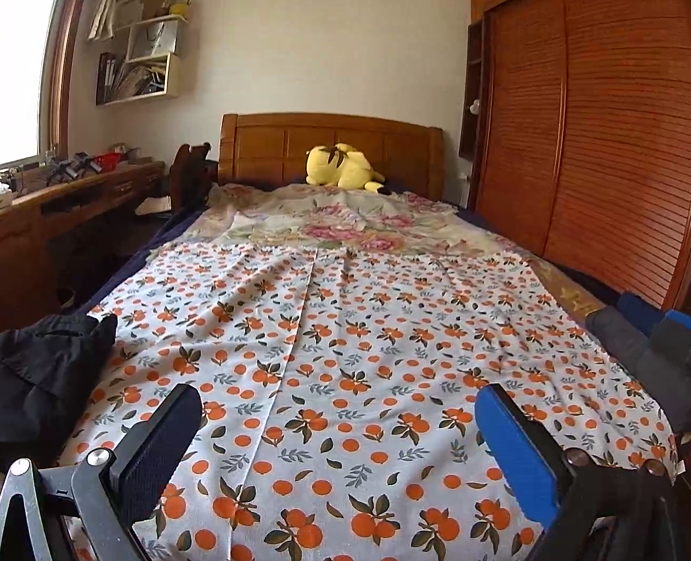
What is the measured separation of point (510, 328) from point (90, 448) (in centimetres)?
75.0

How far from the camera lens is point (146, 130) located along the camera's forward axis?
5.334ft

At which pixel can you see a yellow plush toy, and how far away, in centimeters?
[340, 166], 172.6 centimeters

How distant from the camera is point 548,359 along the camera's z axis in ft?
1.723

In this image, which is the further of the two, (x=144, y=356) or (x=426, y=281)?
(x=426, y=281)

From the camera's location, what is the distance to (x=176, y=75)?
1.467 m

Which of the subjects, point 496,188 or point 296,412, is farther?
point 496,188

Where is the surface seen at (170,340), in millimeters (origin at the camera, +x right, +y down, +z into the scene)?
(-287, 95, 476)

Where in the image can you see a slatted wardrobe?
(612, 153)

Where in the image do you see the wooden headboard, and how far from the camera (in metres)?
(266, 142), 1.752 metres

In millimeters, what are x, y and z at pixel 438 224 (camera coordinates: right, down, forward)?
(410, -249, 1393)

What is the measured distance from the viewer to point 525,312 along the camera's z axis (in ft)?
2.267

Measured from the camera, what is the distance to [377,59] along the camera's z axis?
1.705 meters

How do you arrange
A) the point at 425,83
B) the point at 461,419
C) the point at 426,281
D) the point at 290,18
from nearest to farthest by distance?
1. the point at 461,419
2. the point at 426,281
3. the point at 290,18
4. the point at 425,83

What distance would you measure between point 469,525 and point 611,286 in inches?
37.07

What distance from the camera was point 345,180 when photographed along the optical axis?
1731 millimetres

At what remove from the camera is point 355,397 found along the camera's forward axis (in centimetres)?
42.3

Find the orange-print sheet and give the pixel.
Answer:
[346, 344]

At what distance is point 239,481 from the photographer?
270mm

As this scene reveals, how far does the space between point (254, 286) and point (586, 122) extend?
1.239 m

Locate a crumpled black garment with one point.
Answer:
[27, 381]

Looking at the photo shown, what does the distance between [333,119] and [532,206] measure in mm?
1222
